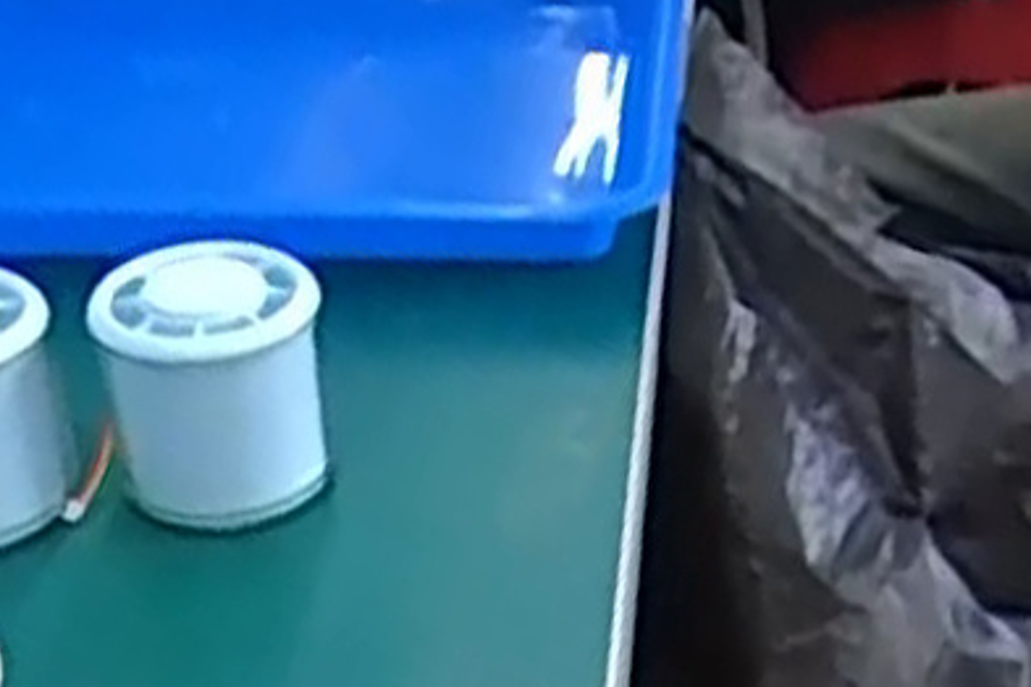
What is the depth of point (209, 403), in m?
0.504
